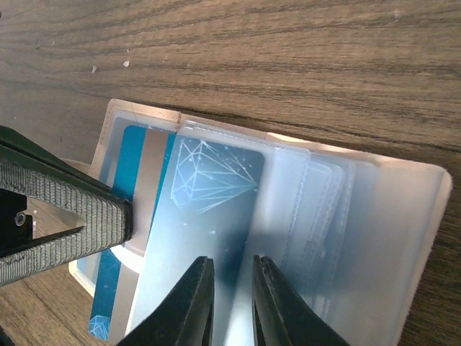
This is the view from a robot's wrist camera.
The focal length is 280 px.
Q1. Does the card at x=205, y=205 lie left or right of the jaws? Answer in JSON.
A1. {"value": "left"}

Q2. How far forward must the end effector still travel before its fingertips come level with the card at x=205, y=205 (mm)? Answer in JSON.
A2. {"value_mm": 18}

